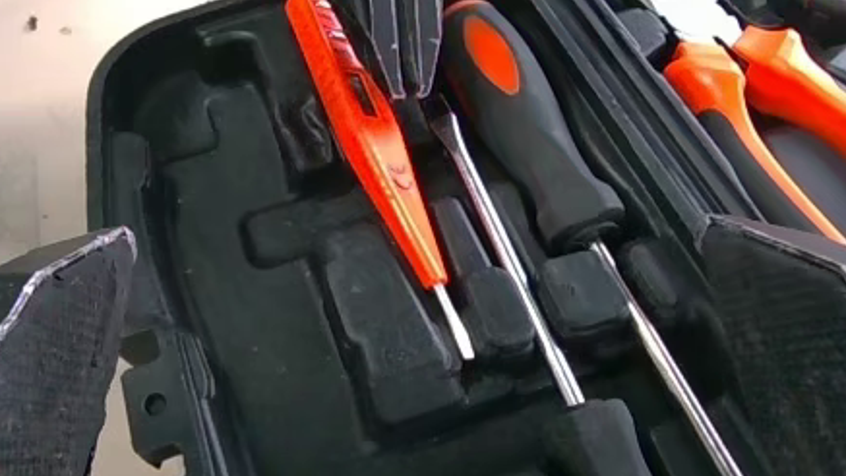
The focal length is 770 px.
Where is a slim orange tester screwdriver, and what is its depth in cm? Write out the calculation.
Pixel: (376, 148)
Endpoints: (358, 183), (412, 161)
Size in the image = sqrt((412 - 358)^2 + (183 - 161)^2) = 58 px
Physical size: about 1.5 cm
Depth = focal length * physical size / size in the image = 770 * 1.5 / 58 = 19.9 cm
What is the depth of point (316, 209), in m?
0.20
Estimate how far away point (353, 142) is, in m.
0.20
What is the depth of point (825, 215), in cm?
18.2
